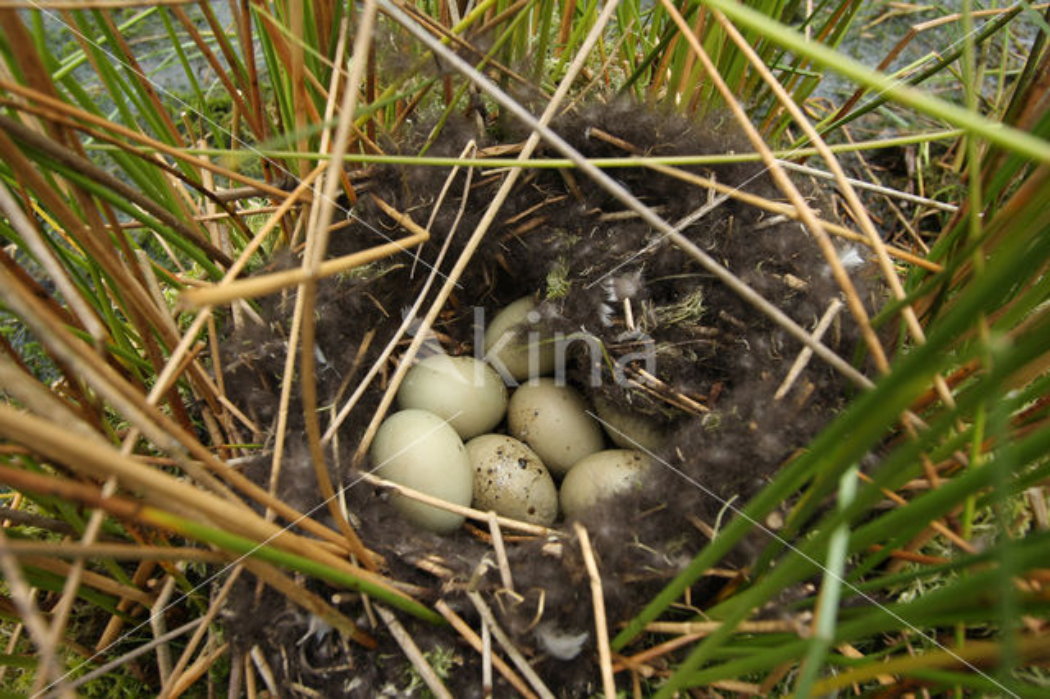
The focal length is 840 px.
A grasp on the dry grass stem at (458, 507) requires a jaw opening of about 0.003 meters.
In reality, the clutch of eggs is 0.125 meters wide.
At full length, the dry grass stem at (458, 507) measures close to 0.086 meters.
